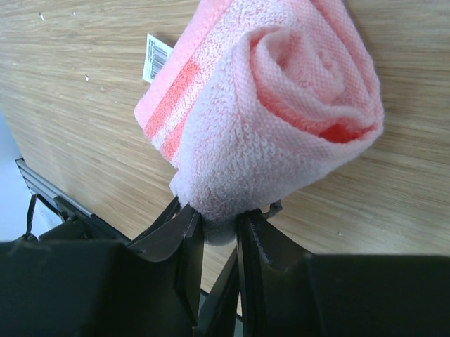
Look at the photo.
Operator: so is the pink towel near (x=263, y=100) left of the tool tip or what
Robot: No.
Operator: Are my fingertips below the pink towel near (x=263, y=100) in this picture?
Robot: Yes.
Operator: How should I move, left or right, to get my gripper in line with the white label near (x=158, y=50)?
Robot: left
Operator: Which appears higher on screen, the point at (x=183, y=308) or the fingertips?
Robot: The fingertips.
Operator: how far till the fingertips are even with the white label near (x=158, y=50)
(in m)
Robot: 0.09
